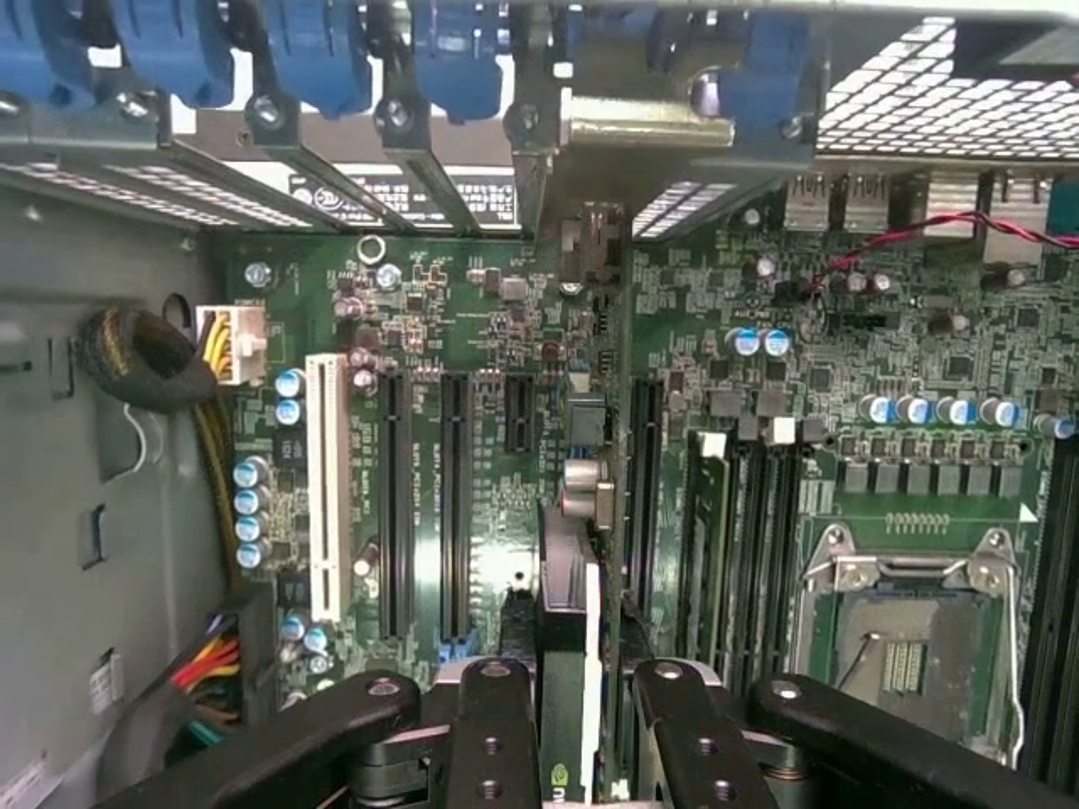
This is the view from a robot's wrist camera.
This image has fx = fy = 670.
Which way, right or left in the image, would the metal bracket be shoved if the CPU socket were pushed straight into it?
left
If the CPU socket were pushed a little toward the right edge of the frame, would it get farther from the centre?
yes
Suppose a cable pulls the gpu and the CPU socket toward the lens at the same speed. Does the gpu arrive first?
yes
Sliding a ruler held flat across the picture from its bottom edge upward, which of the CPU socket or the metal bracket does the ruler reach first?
the CPU socket
